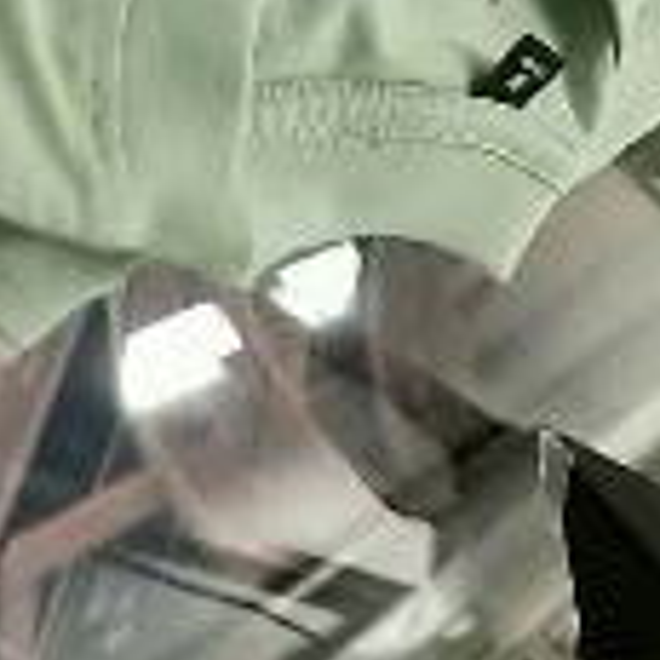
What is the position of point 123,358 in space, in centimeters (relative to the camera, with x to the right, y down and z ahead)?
(-4.6, 0.6, 30.8)

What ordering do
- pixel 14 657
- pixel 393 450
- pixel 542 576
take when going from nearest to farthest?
pixel 14 657
pixel 393 450
pixel 542 576

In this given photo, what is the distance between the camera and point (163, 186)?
227 millimetres

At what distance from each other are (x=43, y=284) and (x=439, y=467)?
28.8cm

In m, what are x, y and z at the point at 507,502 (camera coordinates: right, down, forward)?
(0.073, 0.071, 0.574)

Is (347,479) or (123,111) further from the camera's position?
(347,479)

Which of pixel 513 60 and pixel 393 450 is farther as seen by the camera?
pixel 393 450

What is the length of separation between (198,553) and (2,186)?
18.4 centimetres

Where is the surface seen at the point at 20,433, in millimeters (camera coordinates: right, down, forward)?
(-65, 22, 290)

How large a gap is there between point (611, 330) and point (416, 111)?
1.111ft

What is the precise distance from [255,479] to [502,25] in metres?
0.15

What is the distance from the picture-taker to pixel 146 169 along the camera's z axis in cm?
22.5

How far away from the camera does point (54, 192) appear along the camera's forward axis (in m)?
0.21

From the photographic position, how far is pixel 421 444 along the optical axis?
472 millimetres

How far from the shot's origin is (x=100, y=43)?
0.711ft

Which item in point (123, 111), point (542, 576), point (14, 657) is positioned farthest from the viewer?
point (542, 576)

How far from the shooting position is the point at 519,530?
1.953 feet

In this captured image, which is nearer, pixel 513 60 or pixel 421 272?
pixel 513 60

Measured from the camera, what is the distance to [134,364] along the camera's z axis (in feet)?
1.03

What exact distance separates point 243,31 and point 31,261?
5.3 centimetres

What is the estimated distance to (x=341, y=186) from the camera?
260mm

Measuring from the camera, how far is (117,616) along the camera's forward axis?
1.145ft

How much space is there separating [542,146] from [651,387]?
1.364 ft
